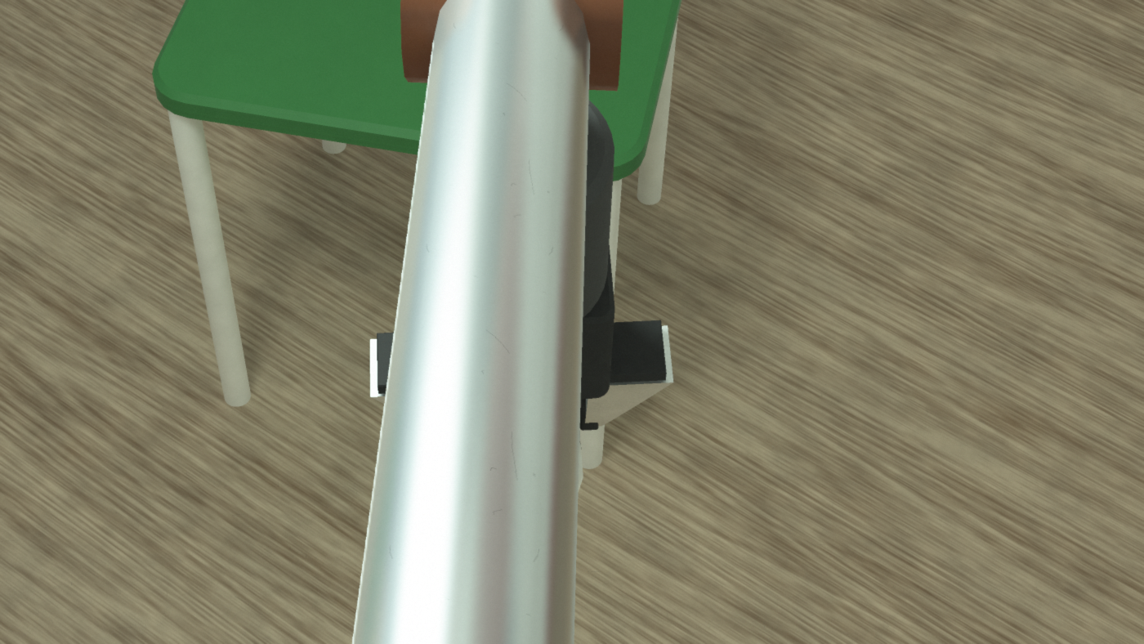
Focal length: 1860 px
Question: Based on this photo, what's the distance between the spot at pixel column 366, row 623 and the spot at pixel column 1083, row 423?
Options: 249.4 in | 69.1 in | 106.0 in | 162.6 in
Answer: 69.1 in

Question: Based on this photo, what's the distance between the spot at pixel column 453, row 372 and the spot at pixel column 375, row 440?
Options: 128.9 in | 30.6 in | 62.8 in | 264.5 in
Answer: 62.8 in

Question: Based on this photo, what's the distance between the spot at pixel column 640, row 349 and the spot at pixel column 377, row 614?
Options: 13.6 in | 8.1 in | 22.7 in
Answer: 13.6 in

